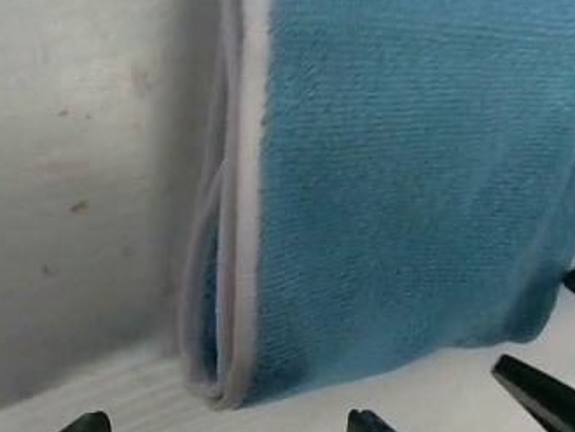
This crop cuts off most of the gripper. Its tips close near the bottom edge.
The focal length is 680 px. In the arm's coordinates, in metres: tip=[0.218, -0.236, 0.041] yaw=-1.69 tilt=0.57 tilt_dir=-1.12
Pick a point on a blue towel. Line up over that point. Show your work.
Blue towel: at (437, 48)
Going straight down, the gripper lands at: (204, 385)
Error right in the image ≈ 0.055 m
Error up in the image ≈ 0.070 m
Image right, in the arm's axes = (cos(yaw), sin(yaw)) = (cos(-1.69), sin(-1.69)) = (-0.119, -0.993)
Image up, in the arm's axes = (-sin(yaw), cos(yaw)) = (0.993, -0.119)
Move = error right × image right + error up × image up = 0.055 × (-0.119, -0.993) + 0.070 × (0.993, -0.119) = (0.063, -0.063) m
Target = tip + move = (0.218, -0.236) + (0.063, -0.063) = (0.281, -0.299) m
Distance to move = √(0.063² + (-0.063)²) = 0.089 m
Lined up before moving (within 0.02 m)? 0.089 ≥ 0.02, so no
